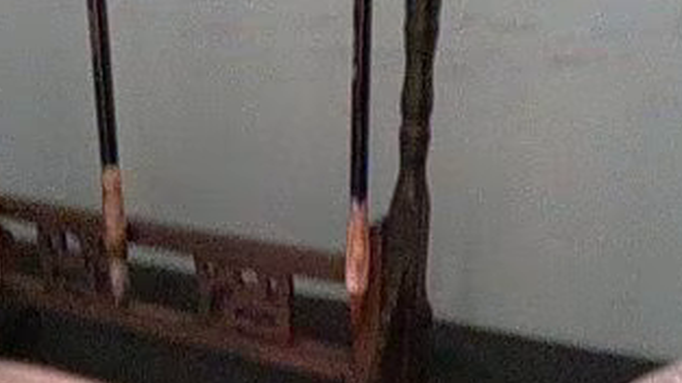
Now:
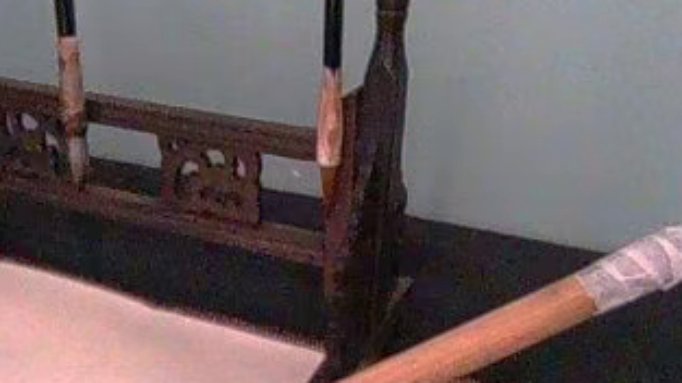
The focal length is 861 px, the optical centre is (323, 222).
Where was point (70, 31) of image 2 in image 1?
[113, 161]
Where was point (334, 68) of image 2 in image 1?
[361, 197]
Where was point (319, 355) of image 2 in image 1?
out of view
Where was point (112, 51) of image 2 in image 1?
[151, 169]
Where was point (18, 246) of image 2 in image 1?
[60, 356]
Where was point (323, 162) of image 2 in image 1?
[351, 287]
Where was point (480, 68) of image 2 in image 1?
[501, 179]
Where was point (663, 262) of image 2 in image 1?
out of view
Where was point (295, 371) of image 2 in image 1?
out of view
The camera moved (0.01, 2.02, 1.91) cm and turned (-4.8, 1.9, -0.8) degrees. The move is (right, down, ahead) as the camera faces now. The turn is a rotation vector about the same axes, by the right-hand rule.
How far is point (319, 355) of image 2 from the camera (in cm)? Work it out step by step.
In image 1: out of view, so can't triangulate
Depth by eye ~ 38.7 cm
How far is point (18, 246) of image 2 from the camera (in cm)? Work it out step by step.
In image 1: (60, 356)
Lens distortion: small
Corrected for the turn = (60, 356) rotated by (4.8, -1.9, 0.8) degrees = (30, 280)
Disparity in y = 280 - 246 = 34 px
Pixels from centre = 280 - 222 = 58 px
Depth = (focal length * move down - pixels from centre * move ahead) / disparity = (861 * 2.02 - 58 * 1.91) / 34 = (1739.22 - 110.78) / 34 = 1628.44 / 34 = 47.9 cm
